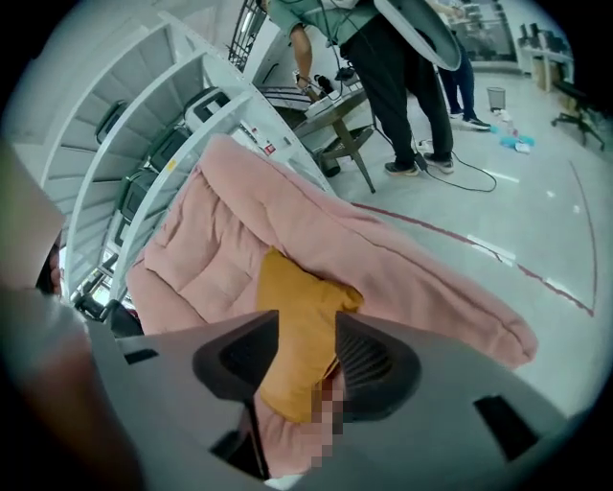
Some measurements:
[request] what depth is pixel (203, 136) at
(Unit: cm) Reply in plain English.
[reply] Pixel (203, 136) sits about 53.9 centimeters away.
[request] Along the viewing direction, how far away is pixel (238, 210) in cm? Reply in plain English.
[reply] Maybe 34.8 centimeters.
[request] Estimate how far from the lens pixel (428, 226) is. (Unit: cm) Reply in plain English.
[reply] Around 63.4 centimeters.
[request] which one is more distant pixel (375, 161) or pixel (192, 252)
Reply in plain English.
[reply] That would be pixel (375, 161).
[request] Find out if pixel (198, 168) is farther than 62 centimeters from the camera
(yes/no)
[reply] no
[request] Is pixel (242, 279) less than 70 centimeters from the camera? (yes/no)
[reply] yes
